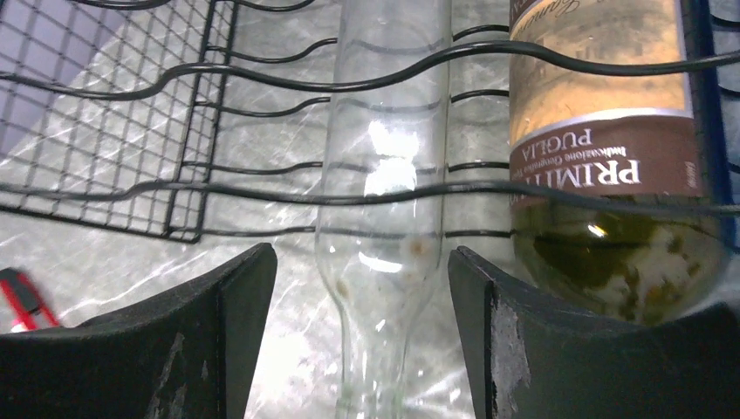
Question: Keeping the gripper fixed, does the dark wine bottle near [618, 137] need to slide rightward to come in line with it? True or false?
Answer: false

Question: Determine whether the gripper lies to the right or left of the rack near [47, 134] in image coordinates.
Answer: right

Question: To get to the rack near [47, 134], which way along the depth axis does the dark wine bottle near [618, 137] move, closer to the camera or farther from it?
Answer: farther

